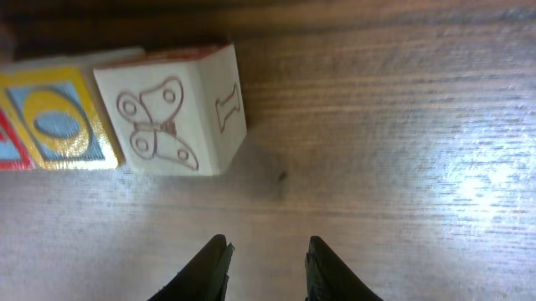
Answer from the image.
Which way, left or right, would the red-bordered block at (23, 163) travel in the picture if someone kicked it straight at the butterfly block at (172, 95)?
right
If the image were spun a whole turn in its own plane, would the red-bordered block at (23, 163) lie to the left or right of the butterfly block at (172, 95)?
left
